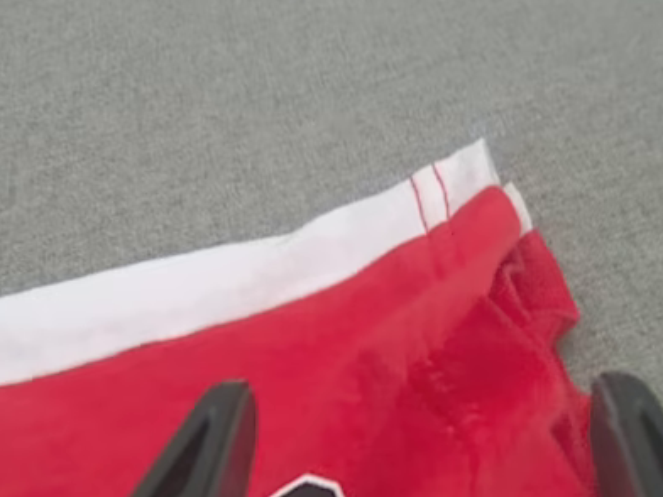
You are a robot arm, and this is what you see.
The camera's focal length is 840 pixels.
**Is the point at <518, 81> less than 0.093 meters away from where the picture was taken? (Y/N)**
N

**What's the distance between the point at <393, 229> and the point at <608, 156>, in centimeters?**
5 centimeters

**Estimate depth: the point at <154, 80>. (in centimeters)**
25 centimeters

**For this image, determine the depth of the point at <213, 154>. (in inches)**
9 inches

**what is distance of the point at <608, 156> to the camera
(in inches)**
7 inches

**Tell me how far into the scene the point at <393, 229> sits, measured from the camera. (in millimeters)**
169 millimeters

